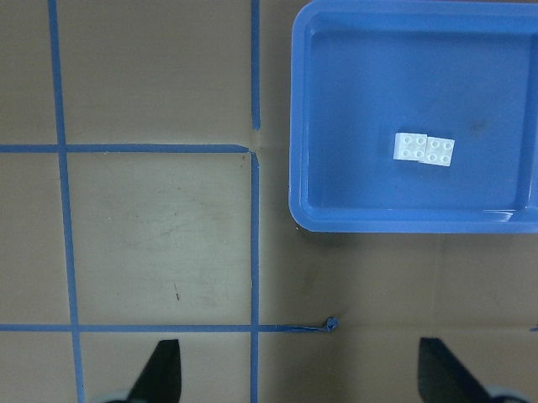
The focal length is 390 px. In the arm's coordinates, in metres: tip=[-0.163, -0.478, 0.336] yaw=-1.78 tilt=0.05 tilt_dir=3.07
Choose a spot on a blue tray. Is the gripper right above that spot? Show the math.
Blue tray: at (438, 69)
Where the gripper would land: (279, 206)
Offset right in the image ~ 0.195 m
Offset up in the image ~ 0.170 m
Image right, in the arm's axes = (cos(yaw), sin(yaw)) = (cos(-1.78), sin(-1.78)) = (-0.208, -0.978)
Image up, in the arm's axes = (-sin(yaw), cos(yaw)) = (0.978, -0.208)
Move = offset right * image right + offset up * image up = 0.195 * (-0.208, -0.978) + 0.170 * (0.978, -0.208) = (0.126, -0.226) m
Goal = tip + move = (-0.163, -0.478) + (0.126, -0.226) = (-0.037, -0.704) m
Length of the move = sqrt(0.126**2 + (-0.226)**2) = 0.259 m
Lined up (within 0.02 m)? 0.259 >= 0.02, so no
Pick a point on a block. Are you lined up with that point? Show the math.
Block: at (409, 144)
Where the gripper would land: (279, 206)
Offset right in the image ~ 0.157 m
Offset up in the image ~ 0.078 m
Image right, in the arm's axes = (cos(yaw), sin(yaw)) = (cos(-1.78), sin(-1.78)) = (-0.208, -0.978)
Image up, in the arm's axes = (-sin(yaw), cos(yaw)) = (0.978, -0.208)
Move = offset right * image right + offset up * image up = 0.157 * (-0.208, -0.978) + 0.078 * (0.978, -0.208) = (0.044, -0.170) m
Goal = tip + move = (-0.163, -0.478) + (0.044, -0.170) = (-0.119, -0.648) m
Length of the move = sqrt(0.044**2 + (-0.170)**2) = 0.176 m
Lined up (within 0.02 m)? 0.176 >= 0.02, so no
